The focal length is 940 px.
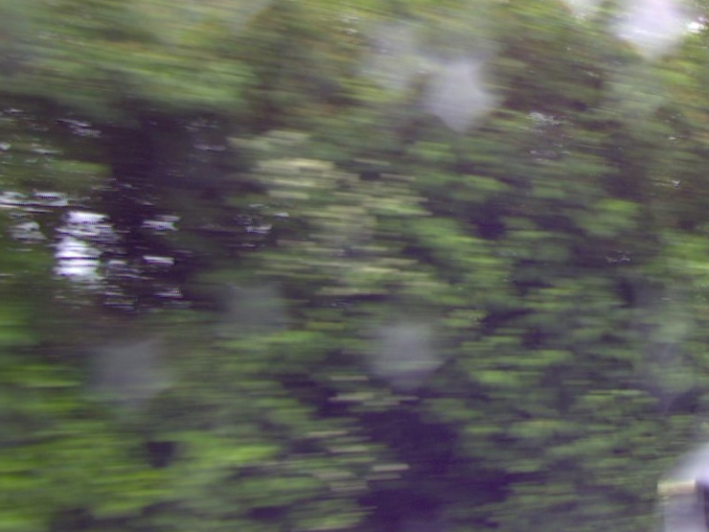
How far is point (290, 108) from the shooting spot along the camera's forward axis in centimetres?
448

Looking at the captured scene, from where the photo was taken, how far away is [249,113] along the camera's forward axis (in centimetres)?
485

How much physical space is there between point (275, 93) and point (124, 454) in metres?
1.74

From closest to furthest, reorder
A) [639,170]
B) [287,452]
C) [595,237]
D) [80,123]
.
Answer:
[80,123]
[287,452]
[595,237]
[639,170]

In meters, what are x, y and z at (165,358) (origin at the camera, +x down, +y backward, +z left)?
(0.38, -4.24, 0.79)

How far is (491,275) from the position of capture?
4506mm

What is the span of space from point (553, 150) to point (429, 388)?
51.6 inches

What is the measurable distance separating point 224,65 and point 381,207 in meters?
0.94

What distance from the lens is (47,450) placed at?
13.1 feet

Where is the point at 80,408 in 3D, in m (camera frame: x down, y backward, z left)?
(0.57, -4.12, 1.11)

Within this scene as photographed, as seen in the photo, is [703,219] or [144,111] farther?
[703,219]

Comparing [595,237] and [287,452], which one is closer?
[287,452]

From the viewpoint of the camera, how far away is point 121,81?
154 inches

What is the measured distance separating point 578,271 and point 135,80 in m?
2.40

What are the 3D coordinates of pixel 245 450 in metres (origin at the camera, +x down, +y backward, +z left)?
(0.76, -4.17, 0.45)

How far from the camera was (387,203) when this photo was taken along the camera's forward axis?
4.43m

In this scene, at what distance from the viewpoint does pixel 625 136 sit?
15.5ft

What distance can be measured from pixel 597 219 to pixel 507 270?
524mm

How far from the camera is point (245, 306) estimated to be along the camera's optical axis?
173 inches

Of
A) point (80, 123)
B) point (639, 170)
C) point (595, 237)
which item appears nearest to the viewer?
point (80, 123)

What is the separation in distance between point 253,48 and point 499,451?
219cm

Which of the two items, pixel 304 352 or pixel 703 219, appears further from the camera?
pixel 703 219

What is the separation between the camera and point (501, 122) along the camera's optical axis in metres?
4.58
